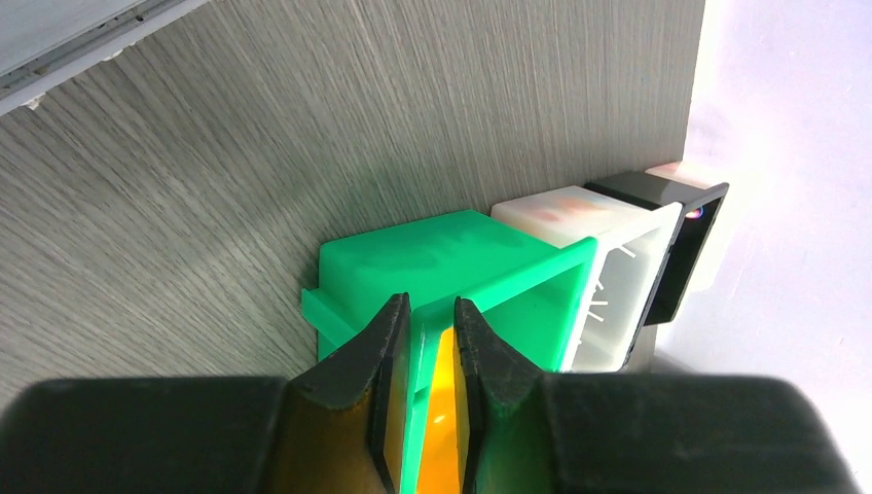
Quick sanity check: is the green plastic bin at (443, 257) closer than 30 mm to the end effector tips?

No

